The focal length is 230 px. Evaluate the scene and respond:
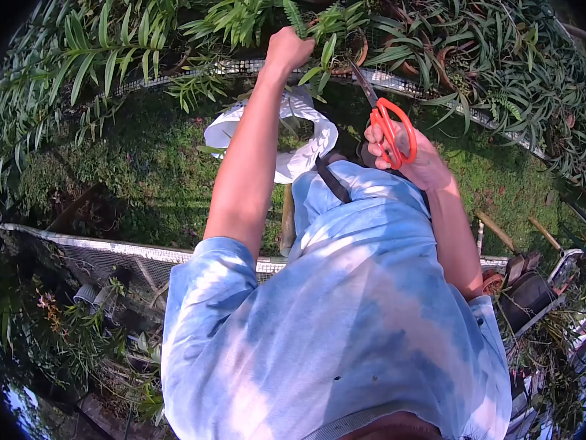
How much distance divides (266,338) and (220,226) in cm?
15.7

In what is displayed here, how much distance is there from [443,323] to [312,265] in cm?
17.9

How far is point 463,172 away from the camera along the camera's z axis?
46.84 inches

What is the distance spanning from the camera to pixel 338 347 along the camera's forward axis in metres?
0.169

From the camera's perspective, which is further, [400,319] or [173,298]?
[173,298]

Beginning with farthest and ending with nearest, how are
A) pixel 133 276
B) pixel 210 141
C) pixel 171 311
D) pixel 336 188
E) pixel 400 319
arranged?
pixel 133 276
pixel 210 141
pixel 336 188
pixel 171 311
pixel 400 319

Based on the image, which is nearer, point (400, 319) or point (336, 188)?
point (400, 319)

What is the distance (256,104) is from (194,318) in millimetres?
290

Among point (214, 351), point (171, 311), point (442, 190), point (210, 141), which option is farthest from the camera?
point (210, 141)

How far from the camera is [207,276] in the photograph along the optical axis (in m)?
0.236

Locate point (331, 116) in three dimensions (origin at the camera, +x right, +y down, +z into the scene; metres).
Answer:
(0.211, -0.574, 1.146)

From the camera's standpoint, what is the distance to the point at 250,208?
0.303 m

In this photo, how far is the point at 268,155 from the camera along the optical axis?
0.309 meters

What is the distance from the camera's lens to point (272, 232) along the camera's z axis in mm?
1470

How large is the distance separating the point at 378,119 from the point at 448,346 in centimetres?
31.1

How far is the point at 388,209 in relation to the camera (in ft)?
1.113

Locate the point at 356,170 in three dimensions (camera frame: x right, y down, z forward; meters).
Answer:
(0.140, -0.109, 0.480)

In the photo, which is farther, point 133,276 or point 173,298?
point 133,276

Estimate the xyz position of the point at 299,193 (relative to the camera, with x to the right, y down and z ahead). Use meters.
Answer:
(0.015, -0.058, 0.487)

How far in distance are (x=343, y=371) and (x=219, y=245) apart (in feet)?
0.638

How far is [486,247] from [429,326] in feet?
6.424

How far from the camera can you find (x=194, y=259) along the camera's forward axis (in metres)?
0.270

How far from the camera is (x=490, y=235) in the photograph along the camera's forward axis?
4.517ft
